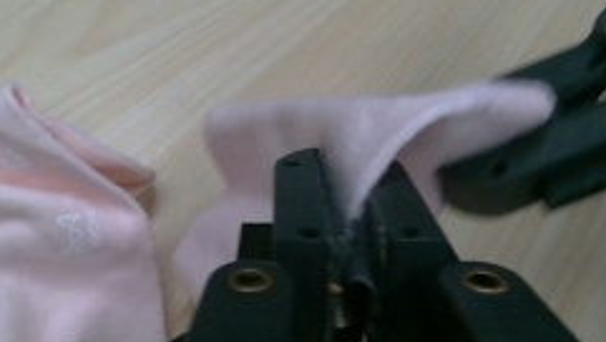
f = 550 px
Prompt: How far is the spot at (292,89) beyond the cloth seen at (3,245) as seen from the camera?
a: 38 millimetres
b: 83 millimetres
Response: b: 83 millimetres

Prompt: What's the 3D distance the spot at (167,157) to the cloth seen at (3,245)?
a: 16 millimetres
b: 8 millimetres
c: 64 millimetres
d: 32 millimetres
Response: c: 64 millimetres

Prompt: I'd like the distance from the camera to the spot at (577,172).
a: 111 millimetres
b: 195 millimetres
c: 36 millimetres
d: 63 millimetres
Response: a: 111 millimetres

